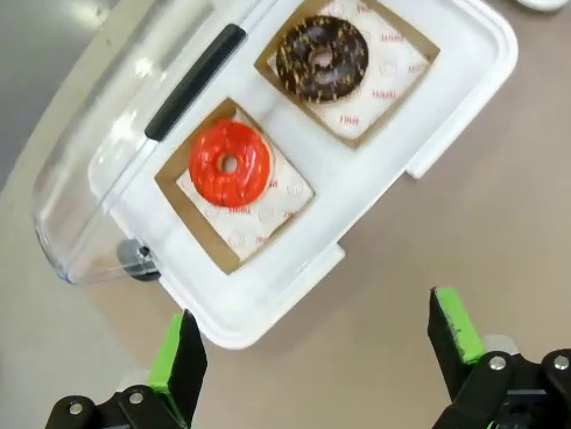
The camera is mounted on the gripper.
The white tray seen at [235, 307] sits 0.452 m from the camera.
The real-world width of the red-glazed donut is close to 0.087 m.
